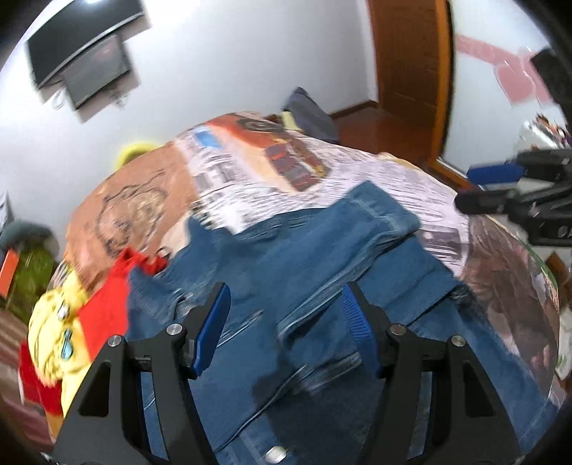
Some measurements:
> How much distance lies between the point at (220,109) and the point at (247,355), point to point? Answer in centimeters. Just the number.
141.5
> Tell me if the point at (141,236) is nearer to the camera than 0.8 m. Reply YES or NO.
YES
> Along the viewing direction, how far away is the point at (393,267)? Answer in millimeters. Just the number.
209
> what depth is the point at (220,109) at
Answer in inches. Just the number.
47.8
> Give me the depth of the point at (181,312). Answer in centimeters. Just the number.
24.3
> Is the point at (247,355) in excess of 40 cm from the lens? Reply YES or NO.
NO
